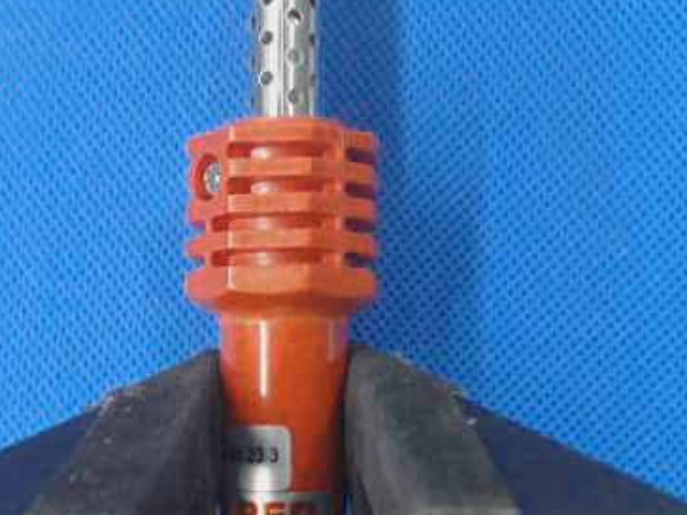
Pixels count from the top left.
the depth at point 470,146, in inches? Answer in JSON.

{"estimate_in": 7}

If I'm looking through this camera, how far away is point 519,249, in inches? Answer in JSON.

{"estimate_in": 7}

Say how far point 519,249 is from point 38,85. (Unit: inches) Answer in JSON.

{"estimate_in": 3}

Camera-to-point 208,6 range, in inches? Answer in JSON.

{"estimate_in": 7}

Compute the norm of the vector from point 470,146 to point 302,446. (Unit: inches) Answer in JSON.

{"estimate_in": 2}

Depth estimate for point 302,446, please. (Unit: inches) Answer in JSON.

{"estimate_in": 6}

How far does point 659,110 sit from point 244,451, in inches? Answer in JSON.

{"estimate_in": 3}

